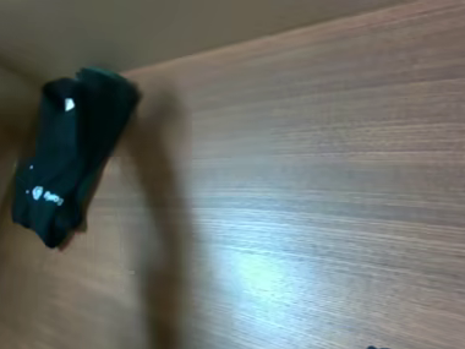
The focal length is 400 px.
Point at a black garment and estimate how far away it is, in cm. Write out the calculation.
Location: (87, 104)
Edge pixels: (29, 227), (101, 70)
Size in the image = √((101 - 29)² + (227 - 70)²) = 173 px
Real size ≈ 28.8 cm
Distance from the camera = focal length × real size / size in the image = 400 × 28.8 / 173 = 66.6 cm
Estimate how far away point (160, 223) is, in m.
0.524
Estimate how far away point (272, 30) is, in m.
0.494
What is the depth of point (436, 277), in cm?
30.6
